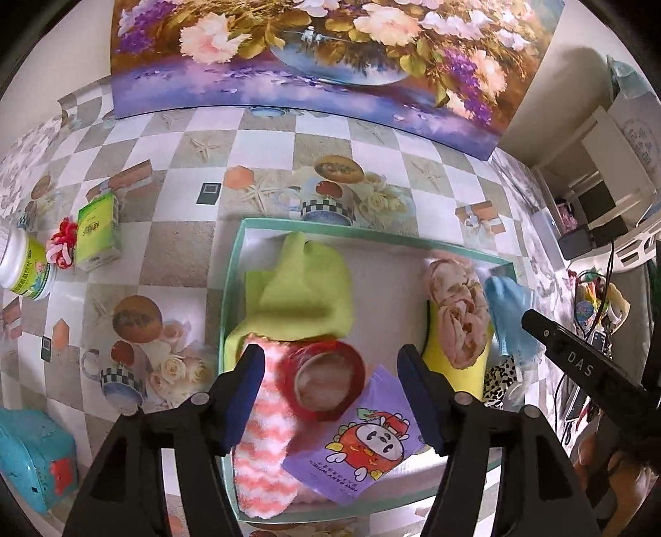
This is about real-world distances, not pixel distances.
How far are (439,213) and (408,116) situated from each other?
0.493 feet

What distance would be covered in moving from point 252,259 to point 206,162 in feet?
0.408

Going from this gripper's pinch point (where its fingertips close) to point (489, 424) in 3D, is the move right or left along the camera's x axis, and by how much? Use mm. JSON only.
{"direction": "right", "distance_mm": 52}

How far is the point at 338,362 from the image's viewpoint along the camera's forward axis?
0.552 feet

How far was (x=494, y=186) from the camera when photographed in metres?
0.321

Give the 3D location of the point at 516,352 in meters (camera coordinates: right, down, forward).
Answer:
(0.166, 0.061, 0.174)

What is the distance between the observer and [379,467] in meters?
0.126

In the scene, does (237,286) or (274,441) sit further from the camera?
(237,286)

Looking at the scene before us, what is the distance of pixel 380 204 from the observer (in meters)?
0.251

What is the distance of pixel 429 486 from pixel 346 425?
0.518 ft

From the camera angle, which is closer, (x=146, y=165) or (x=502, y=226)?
(x=146, y=165)

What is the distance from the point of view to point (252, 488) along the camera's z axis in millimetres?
131

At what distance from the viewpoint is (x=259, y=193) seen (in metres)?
0.222

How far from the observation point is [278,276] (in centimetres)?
15.4

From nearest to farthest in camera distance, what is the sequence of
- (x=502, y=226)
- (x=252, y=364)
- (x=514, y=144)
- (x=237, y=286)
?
(x=252, y=364) < (x=237, y=286) < (x=502, y=226) < (x=514, y=144)

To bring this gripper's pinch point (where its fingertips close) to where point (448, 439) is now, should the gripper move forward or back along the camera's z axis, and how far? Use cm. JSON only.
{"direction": "back", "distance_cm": 6.9}

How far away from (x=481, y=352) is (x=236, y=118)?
0.344 metres

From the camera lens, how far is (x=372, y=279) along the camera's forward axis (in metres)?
0.221

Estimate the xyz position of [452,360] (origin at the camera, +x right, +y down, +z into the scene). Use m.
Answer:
(0.085, 0.053, 0.154)

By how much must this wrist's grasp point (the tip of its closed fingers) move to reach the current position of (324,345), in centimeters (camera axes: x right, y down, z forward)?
(-0.3, 0.8, 3.9)

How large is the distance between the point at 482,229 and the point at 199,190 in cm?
33.5

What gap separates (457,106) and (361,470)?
426 mm

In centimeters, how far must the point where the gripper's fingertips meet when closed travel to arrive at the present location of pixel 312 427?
6.7

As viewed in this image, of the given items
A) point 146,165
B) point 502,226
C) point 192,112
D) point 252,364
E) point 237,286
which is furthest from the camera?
point 502,226

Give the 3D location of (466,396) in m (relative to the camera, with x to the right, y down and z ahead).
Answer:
(0.049, 0.040, 0.074)

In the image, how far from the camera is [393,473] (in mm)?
176

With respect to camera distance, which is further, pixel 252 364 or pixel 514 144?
pixel 514 144
